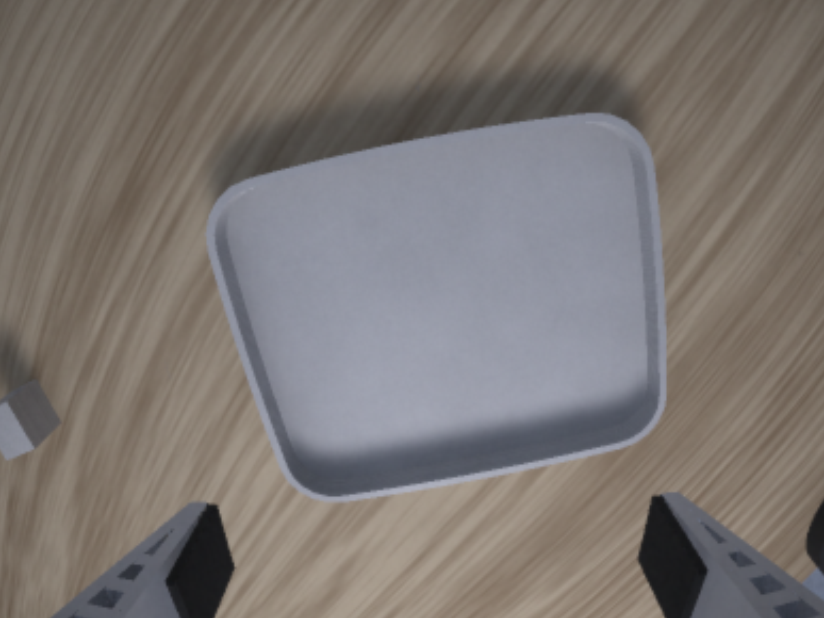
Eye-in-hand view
> Determine the lateral and vertical displacement of the end effector required to align it with the tray at pixel (450, 303) in the gripper frame.
0.7 centimeters to the right; 1.1 centimeters up
> the block at pixel (22, 420) less than 10 centimeters from the end effector fingertips
Answer yes or no.
no
> Is the tray at pixel (450, 303) beyond where the jaws end up after a 20 centimeters advance along their pointing direction? Answer yes or no.
no
> Nearest to the fingers out of point (671, 480) and point (518, 476)?
point (518, 476)
